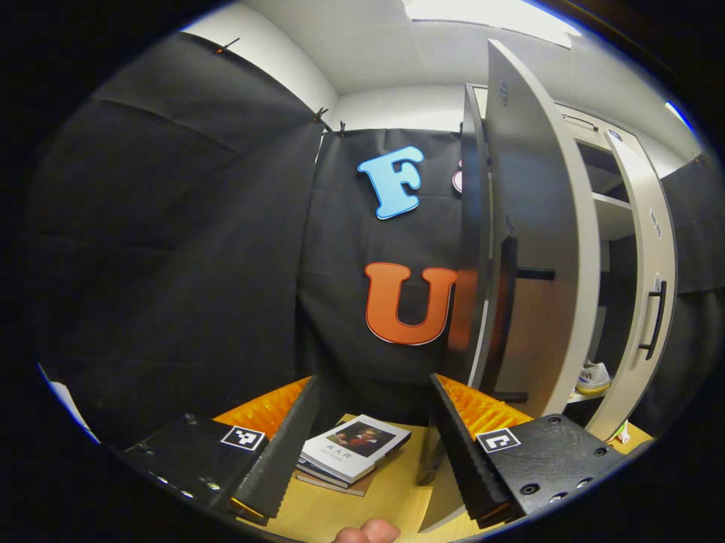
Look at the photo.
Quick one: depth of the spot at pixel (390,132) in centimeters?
88.1
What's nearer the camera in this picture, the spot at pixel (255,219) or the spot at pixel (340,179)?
spot at pixel (255,219)
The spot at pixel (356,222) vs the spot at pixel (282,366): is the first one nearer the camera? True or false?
False.
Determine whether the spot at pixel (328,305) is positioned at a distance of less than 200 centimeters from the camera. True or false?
True.
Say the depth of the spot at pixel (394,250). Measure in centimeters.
80.6
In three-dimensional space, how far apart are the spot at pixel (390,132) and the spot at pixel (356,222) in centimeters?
50.9
